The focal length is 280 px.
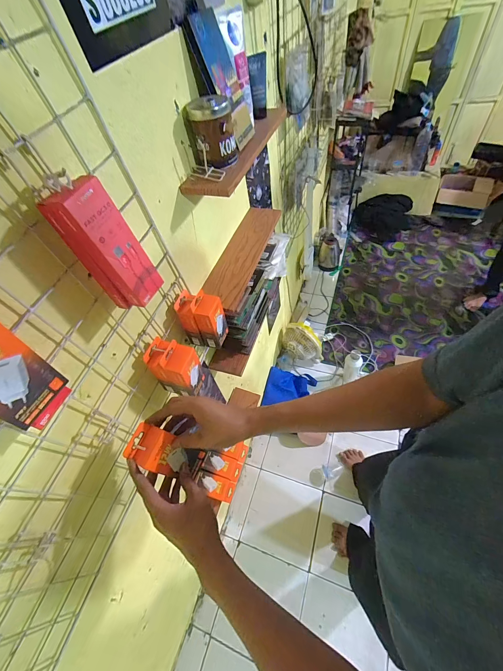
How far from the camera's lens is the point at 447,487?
0.287 meters

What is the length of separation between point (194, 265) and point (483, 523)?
0.588 m

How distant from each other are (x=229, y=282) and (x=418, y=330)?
1.466 meters

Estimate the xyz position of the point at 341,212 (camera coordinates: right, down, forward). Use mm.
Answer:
(708, -966, 2211)

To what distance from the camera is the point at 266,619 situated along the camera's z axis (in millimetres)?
323

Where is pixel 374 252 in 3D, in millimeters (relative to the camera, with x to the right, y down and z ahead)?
(940, -629, 2136)

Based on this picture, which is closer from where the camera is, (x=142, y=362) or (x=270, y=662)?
(x=270, y=662)

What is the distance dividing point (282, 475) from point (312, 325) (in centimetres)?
90.9

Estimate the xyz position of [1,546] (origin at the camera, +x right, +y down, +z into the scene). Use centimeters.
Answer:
(-29.9, 25.2, 33.6)

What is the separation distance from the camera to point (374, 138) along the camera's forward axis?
2.109 m

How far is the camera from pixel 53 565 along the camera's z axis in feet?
1.327

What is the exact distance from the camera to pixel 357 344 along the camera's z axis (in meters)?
1.645

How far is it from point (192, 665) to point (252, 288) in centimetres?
129.4

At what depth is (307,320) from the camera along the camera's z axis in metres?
1.813

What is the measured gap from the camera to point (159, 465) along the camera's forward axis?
407 mm

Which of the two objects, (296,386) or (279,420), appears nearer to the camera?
(279,420)

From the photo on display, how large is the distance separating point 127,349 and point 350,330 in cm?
149.5

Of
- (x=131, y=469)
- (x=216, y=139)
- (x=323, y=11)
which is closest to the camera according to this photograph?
(x=131, y=469)

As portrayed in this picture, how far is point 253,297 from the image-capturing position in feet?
2.399

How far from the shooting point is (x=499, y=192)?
1.280 metres

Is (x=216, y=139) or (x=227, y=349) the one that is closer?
(x=216, y=139)

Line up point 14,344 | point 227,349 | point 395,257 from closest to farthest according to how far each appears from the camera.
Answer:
1. point 14,344
2. point 227,349
3. point 395,257

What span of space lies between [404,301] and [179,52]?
1.777 meters
